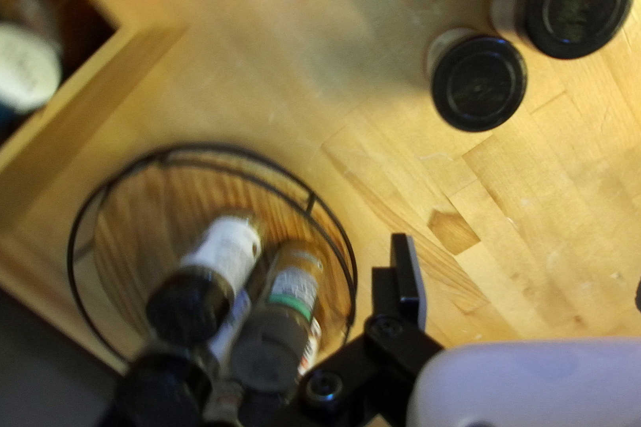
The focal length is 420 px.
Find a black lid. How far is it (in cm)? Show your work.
Pixel: (479, 76)
Edges: (436, 105), (523, 62)
Size in the image = sqrt((523 - 436)^2 + (105 - 62)^2) = 97 px
Real size: about 4.4 cm
Depth = focal length * real size / size in the image = 420 * 4.4 / 97 = 19.1 cm
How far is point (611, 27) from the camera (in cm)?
18.0
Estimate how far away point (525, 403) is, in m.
0.070
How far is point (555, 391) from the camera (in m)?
0.071
